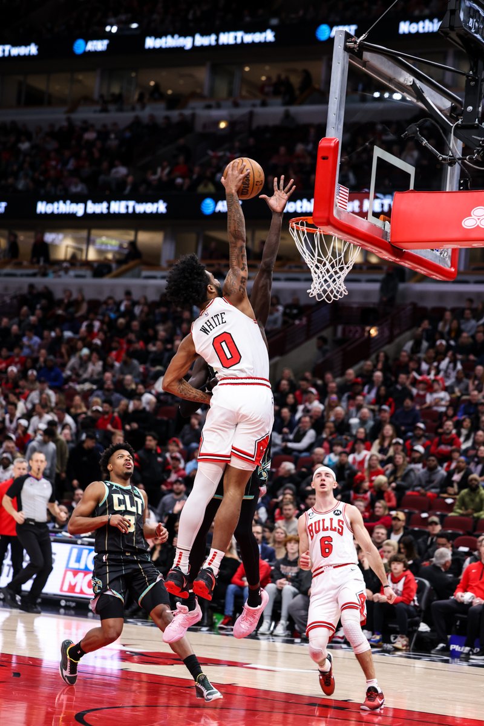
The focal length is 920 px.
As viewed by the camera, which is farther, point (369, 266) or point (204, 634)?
point (369, 266)

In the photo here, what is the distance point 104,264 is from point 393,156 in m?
22.3

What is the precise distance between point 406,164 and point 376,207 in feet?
3.40

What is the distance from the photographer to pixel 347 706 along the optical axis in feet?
24.1

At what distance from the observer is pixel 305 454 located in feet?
54.0

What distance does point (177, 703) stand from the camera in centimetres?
684

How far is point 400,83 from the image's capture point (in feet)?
26.9

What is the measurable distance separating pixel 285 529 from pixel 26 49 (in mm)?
26394

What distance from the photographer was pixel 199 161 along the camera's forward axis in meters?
29.8

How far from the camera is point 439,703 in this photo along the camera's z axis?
759 cm

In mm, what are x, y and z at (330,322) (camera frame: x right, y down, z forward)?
(2329, -1080, 24453)

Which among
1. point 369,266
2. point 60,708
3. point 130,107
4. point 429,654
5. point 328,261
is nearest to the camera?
point 60,708

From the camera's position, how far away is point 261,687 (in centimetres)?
787

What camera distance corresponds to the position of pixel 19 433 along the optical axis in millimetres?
19016

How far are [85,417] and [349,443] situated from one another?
5.67m

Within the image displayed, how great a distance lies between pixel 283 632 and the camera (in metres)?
12.4

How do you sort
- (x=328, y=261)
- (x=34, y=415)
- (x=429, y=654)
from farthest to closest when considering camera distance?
(x=34, y=415) > (x=429, y=654) > (x=328, y=261)

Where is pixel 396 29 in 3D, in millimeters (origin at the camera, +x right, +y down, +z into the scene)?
(4405, -9492, 26344)

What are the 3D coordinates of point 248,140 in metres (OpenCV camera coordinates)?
(0.21, -6.83, 28.41)

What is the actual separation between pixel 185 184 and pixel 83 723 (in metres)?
23.5

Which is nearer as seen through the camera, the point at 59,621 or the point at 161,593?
the point at 161,593

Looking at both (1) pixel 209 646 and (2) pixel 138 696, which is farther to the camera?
(1) pixel 209 646

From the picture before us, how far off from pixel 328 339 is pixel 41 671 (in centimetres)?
1695
